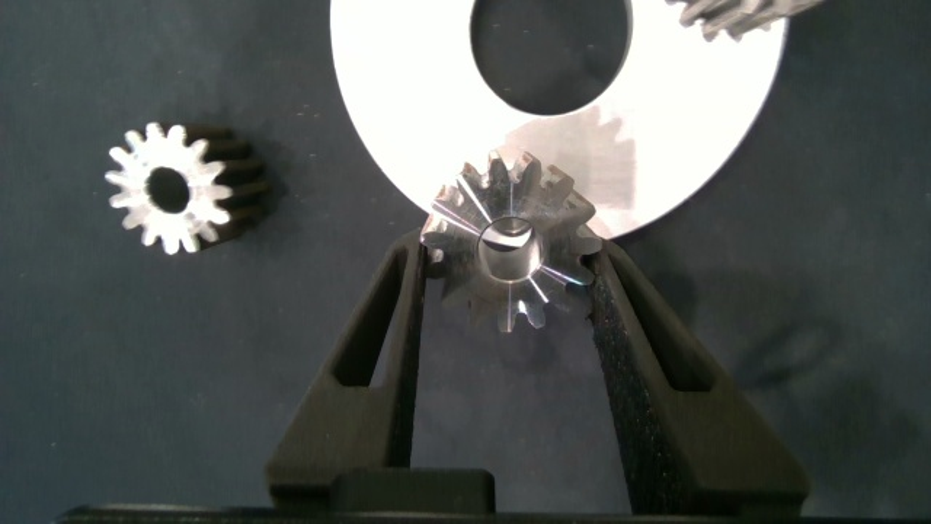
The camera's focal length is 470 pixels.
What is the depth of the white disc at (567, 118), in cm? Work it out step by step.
Actual size ≈ 13.2 cm
Edges: (352, 118), (754, 118)
Size in the image = 754 - 352 = 402 px
Depth = focal length * actual size / size in the image = 470 * 13.2 / 402 = 15.4 cm
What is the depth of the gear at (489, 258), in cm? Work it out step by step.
Actual size ≈ 4.3 cm
Edges: (444, 300), (573, 182)
Size in the image = sqrt((573 - 444)^2 + (300 - 182)^2) = 175 px
Depth = focal length * actual size / size in the image = 470 * 4.3 / 175 = 11.5 cm
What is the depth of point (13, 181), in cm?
18.2
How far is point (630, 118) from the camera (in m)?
0.15
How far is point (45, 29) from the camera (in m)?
0.17
